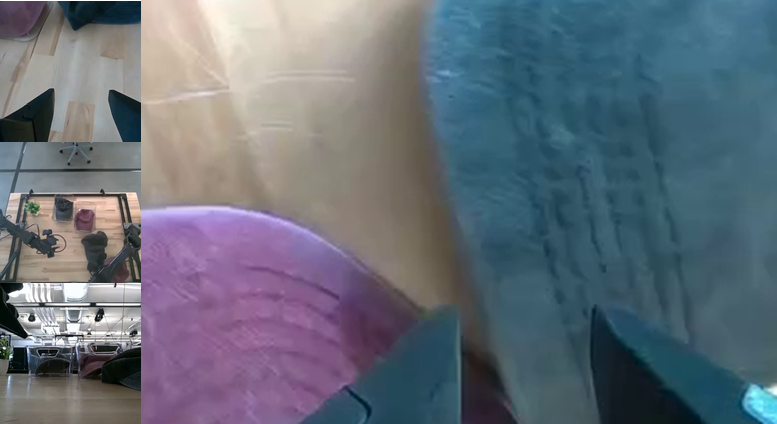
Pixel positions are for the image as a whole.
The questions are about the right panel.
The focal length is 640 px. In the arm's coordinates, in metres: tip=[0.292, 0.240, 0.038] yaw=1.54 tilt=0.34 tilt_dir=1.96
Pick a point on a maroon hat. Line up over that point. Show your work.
Maroon hat: at (145, 352)
Where the gripper would land: (503, 309)
Offset right in the picture: about -0.062 m
Offset up in the picture: about 0.002 m
Picture right, in the arm's axes = (cos(yaw), sin(yaw)) = (cos(1.54), sin(1.54)) = (0.031, 1.000)
Picture up, in the arm's axes = (-sin(yaw), cos(yaw)) = (-1.000, 0.031)
Move = offset right * picture right + offset up * picture up = -0.062 * (0.031, 1.000) + 0.002 * (-1.000, 0.031) = (-0.004, -0.062) m
Target = tip + move = (0.292, 0.240) + (-0.004, -0.062) = (0.288, 0.178) m
Distance to move = sqrt((-0.004)^2 + (-0.062)^2) = 0.062 m
Already lined up (within 0.02 m)? 0.062 >= 0.02, so no
